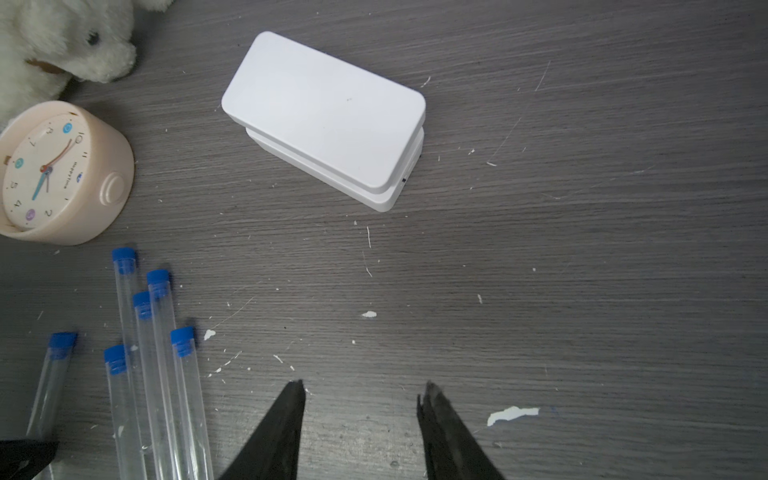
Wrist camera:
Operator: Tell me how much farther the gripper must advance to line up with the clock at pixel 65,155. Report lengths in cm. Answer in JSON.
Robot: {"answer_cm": 18}
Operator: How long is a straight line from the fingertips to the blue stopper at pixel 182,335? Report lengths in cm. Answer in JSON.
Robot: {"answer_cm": 19}
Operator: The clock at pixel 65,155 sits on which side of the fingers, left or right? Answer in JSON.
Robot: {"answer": "left"}
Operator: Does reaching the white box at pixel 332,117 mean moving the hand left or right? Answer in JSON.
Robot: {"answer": "left"}
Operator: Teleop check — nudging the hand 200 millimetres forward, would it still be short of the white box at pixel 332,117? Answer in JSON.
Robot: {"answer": false}
